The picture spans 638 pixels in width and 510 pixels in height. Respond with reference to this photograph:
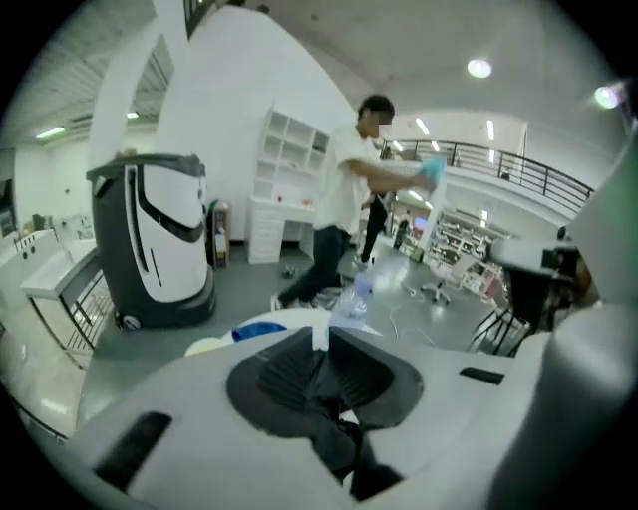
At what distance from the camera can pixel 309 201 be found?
235.6cm

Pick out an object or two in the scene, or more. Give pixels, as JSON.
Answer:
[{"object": "white machine", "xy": [159, 238]}]

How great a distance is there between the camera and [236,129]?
55.37 inches

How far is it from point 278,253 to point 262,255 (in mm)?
210

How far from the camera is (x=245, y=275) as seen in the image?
154.2 centimetres

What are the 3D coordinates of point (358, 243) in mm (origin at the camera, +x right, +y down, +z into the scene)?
(961, -260, 3548)

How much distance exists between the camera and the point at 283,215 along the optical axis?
5.716 ft

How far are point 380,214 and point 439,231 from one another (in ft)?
9.36

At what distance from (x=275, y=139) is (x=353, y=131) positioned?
1431 mm

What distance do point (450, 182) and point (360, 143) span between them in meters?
4.81

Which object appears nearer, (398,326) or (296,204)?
(398,326)

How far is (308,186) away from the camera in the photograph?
2.22 m

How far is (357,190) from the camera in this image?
2.669ft

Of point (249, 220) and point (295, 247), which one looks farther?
point (295, 247)

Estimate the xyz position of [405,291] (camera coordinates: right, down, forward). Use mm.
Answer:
(1382, 593, 2171)

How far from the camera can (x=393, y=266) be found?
3.08 m

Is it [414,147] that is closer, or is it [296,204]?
[296,204]

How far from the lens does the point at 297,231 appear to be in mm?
2599
